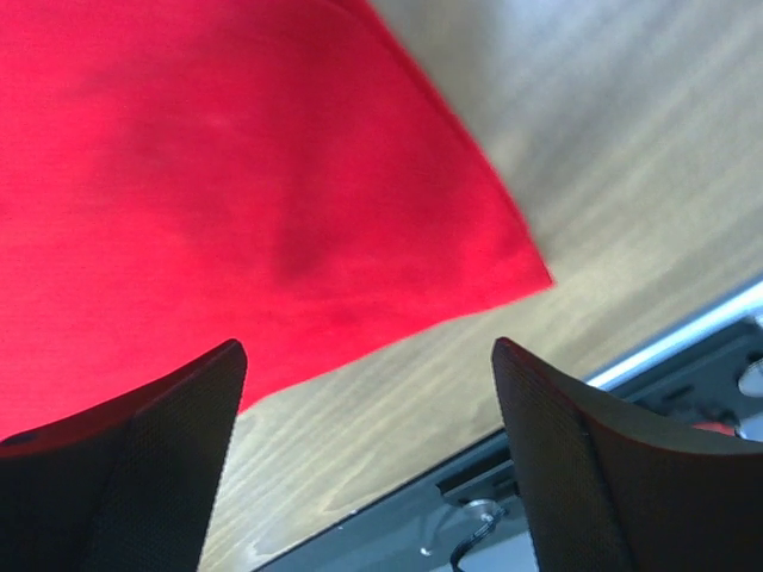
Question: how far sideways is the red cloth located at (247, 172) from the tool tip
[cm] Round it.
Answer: 3 cm left

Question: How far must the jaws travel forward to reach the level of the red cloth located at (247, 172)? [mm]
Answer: Approx. 35 mm

